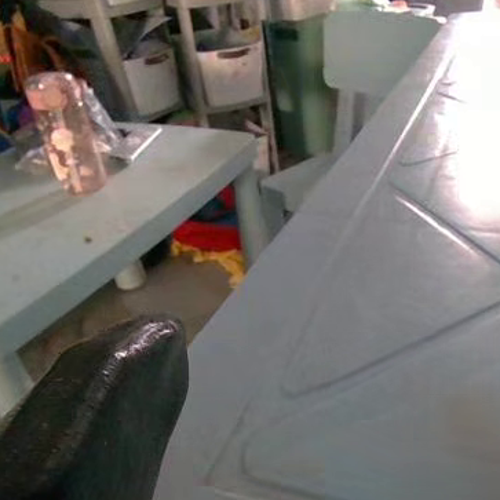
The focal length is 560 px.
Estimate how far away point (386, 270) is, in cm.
20.8
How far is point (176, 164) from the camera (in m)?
1.025
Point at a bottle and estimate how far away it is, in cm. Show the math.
Location: (54, 92)
Opposite edges: (43, 140), (91, 124)
Size in pixels = sqrt((91 - 43)^2 + (140 - 124)^2) = 51 px
True size: about 8.1 cm
Depth = focal length * true size / size in pixels = 560 * 8.1 / 51 = 88.9 cm
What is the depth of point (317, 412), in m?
0.149
